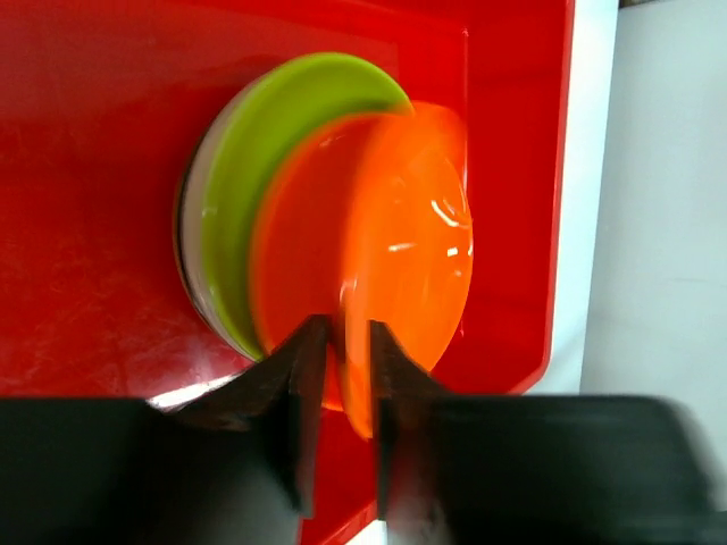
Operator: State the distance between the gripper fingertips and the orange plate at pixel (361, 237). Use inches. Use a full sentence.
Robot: The gap from the gripper tips to the orange plate at pixel (361, 237) is around 1.2 inches.
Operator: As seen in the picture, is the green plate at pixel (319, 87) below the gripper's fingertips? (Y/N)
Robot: N.
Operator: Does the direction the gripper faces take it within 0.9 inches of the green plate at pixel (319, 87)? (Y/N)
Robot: N
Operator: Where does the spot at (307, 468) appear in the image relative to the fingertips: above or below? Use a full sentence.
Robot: The spot at (307, 468) appears below the fingertips in the image.
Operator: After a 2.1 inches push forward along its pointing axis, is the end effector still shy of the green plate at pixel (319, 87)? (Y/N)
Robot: Y
